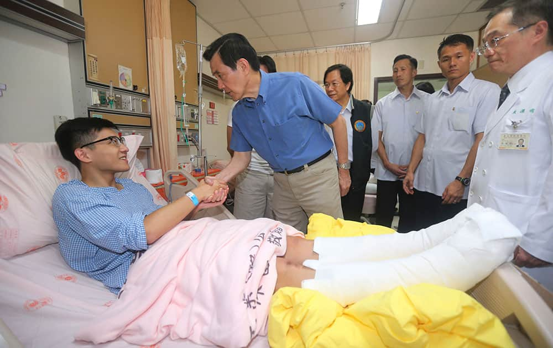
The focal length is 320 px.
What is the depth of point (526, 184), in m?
1.118
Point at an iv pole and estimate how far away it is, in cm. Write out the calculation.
Position in the image: (200, 108)
Edge pixels: (196, 43), (204, 175)
Span in pixels = √((204 − 196)² + (175 − 43)²) = 132 px
Actual span ≈ 91.6 cm
Depth = focal length × actual span ÷ span in pixels = 320 × 91.6 ÷ 132 = 222.1 cm
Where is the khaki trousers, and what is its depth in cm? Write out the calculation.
Position in the image: (307, 194)
Edge pixels: (275, 215), (337, 174)
Span in pixels = √((337 − 275)² + (215 − 174)²) = 74 px
Actual span ≈ 38.4 cm
Depth = focal length × actual span ÷ span in pixels = 320 × 38.4 ÷ 74 = 166.1 cm
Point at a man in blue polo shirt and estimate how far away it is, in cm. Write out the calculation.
Position in the image: (283, 132)
Edge pixels: (223, 36), (336, 217)
Span in pixels = √((336 − 223)² + (217 − 36)²) = 213 px
Actual span ≈ 105.8 cm
Depth = focal length × actual span ÷ span in pixels = 320 × 105.8 ÷ 213 = 158.9 cm
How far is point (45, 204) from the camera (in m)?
1.311
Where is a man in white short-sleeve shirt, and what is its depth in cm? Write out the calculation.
Position in the image: (449, 135)
Edge pixels: (429, 225), (469, 37)
Span in pixels = √((469 − 429)² + (225 − 37)²) = 192 px
Actual span ≈ 109.4 cm
Depth = focal length × actual span ÷ span in pixels = 320 × 109.4 ÷ 192 = 182.3 cm
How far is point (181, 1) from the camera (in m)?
2.807
